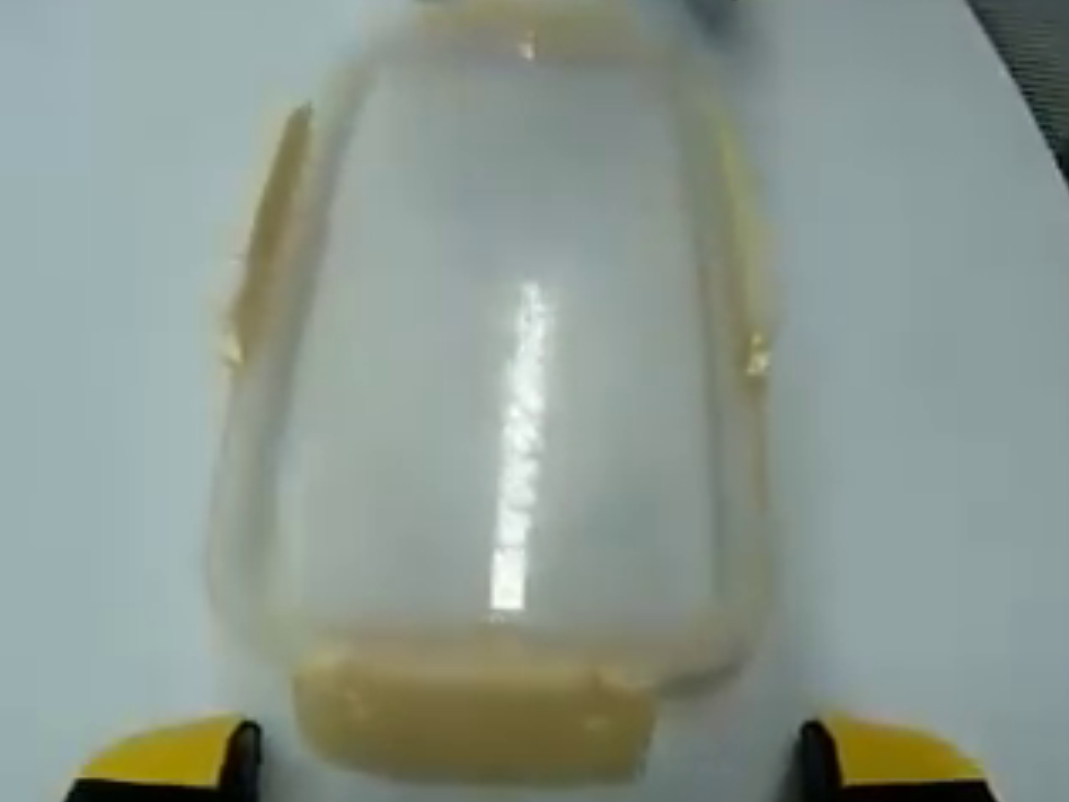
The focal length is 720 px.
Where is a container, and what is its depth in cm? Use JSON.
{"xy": [492, 495], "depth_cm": 14.2}
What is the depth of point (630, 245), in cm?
16.9
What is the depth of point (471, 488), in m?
0.142
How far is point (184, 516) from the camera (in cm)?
13.7
